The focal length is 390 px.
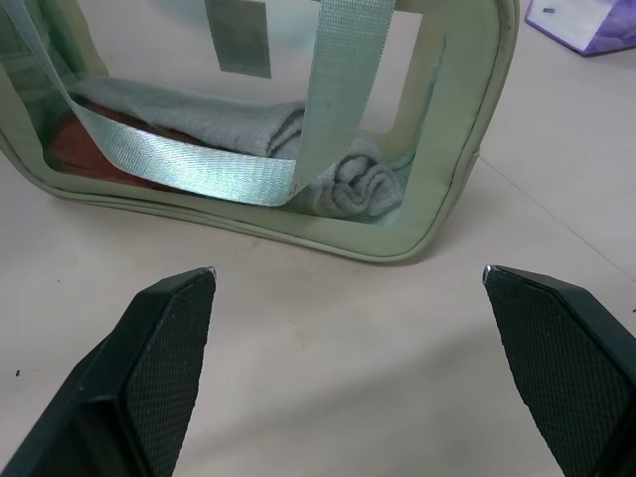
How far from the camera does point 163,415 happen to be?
0.067 m

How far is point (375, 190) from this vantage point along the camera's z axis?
0.204 metres

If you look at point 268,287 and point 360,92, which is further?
point 268,287

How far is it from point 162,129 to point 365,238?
0.399 ft

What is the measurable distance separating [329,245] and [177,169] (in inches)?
3.51

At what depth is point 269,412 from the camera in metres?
0.162

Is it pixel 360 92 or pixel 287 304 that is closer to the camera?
pixel 360 92

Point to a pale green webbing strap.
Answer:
(338,88)

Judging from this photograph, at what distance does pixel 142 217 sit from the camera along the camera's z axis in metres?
0.232

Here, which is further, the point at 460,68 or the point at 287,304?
the point at 287,304

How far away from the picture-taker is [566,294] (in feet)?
0.244

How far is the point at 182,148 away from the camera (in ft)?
0.619

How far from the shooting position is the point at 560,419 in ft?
0.233

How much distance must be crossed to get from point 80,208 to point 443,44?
0.701 ft

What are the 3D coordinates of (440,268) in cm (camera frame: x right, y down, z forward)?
(7.2, 1.8, 22.3)

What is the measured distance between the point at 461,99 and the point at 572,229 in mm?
151

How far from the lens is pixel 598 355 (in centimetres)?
6.3

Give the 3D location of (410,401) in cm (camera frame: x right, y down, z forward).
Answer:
(4.2, 7.1, 16.8)
